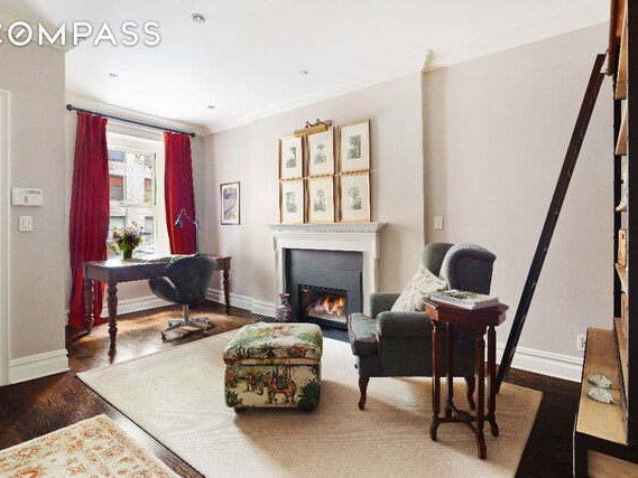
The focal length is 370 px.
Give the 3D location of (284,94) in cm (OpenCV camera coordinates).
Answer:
(-40, -166, 420)

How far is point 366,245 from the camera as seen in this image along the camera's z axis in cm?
370

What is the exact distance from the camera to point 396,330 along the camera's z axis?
7.03 feet

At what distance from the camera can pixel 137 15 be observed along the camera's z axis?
8.69ft

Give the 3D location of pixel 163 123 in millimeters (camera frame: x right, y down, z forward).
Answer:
(-2206, -1635, 5189)

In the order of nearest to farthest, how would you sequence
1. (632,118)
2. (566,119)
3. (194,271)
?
(632,118) < (566,119) < (194,271)

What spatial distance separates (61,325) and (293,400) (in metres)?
2.14

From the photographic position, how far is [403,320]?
215 centimetres

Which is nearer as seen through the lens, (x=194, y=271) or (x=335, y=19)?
(x=335, y=19)

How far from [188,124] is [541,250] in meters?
4.97

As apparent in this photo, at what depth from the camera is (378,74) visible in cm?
358

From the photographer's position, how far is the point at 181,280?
12.7 ft

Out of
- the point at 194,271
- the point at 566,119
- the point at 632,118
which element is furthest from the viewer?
the point at 194,271

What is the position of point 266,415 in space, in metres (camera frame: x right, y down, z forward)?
(-0.32, 1.08, 2.24)

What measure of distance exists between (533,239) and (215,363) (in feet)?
9.05

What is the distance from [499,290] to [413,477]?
6.13 feet

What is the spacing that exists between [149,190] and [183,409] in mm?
3795

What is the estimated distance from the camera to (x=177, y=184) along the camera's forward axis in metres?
5.26

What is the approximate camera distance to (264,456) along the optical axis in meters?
1.84

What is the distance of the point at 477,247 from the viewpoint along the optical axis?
222cm

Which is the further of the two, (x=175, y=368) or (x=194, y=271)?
(x=194, y=271)

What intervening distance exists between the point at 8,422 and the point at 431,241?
3.33 meters

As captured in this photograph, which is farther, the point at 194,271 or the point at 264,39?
the point at 194,271
